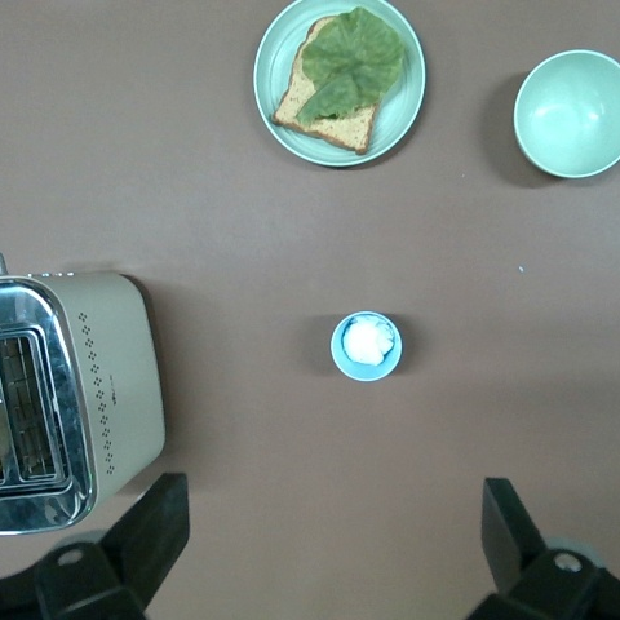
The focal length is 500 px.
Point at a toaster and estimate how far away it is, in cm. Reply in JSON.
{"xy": [61, 345], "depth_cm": 46.3}
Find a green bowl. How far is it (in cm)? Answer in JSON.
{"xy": [578, 102], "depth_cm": 57.5}
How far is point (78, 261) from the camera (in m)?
0.636
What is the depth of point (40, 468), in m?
0.477
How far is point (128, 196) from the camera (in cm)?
62.5
